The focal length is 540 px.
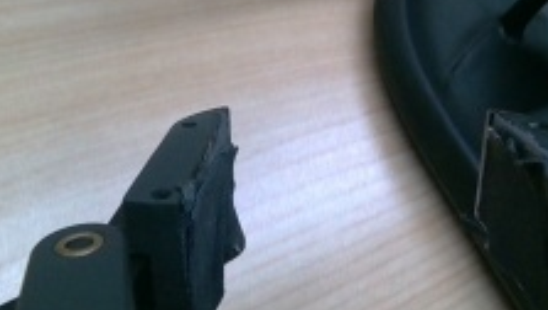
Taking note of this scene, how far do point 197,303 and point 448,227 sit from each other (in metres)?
0.14

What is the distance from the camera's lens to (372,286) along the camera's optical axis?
18.1 cm

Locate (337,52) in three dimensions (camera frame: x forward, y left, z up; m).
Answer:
(0.219, -0.027, 0.042)

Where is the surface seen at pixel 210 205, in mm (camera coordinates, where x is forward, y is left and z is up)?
(88, 10, -8)

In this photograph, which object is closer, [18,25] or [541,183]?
[541,183]

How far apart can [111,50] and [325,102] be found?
0.266 feet

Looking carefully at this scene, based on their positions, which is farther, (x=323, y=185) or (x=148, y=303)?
(x=323, y=185)

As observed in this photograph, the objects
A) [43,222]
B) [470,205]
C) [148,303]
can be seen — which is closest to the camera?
[148,303]

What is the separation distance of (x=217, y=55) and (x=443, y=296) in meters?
0.12

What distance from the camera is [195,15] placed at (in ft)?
0.69

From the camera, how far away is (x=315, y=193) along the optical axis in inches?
7.49

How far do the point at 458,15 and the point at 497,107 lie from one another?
0.142 feet

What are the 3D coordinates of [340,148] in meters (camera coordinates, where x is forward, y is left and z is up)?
(0.200, -0.025, 0.002)

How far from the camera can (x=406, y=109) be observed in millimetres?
200

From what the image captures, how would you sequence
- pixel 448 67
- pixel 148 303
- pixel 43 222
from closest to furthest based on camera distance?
pixel 148 303 → pixel 43 222 → pixel 448 67

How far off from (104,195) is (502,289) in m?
0.14

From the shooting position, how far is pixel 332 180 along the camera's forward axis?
0.636 feet

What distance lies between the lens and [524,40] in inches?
8.92

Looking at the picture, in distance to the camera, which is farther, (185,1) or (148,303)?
(185,1)

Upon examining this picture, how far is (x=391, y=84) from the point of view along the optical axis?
0.678ft

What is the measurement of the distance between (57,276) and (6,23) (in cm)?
15.1

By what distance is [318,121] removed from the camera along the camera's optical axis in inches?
7.99

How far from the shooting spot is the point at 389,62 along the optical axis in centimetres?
20.7
